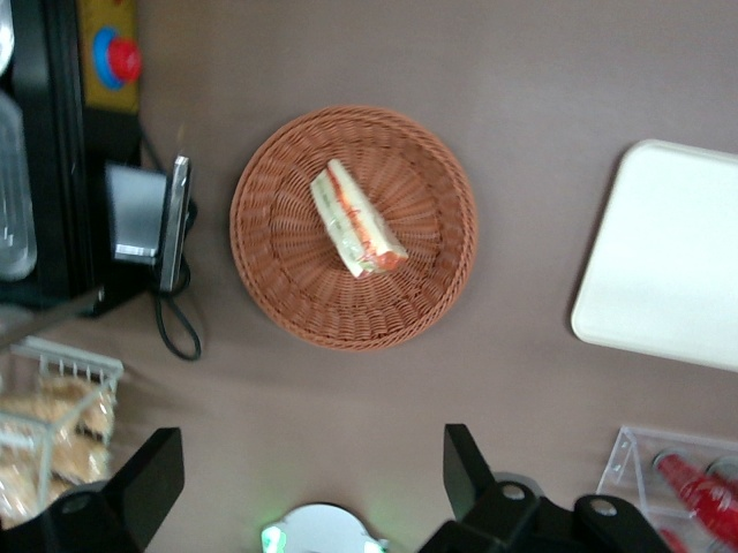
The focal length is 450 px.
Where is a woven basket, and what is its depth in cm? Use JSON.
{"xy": [293, 271], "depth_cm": 59.0}
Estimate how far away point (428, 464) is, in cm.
68.4
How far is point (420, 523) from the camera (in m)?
0.713
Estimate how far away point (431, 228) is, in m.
0.569
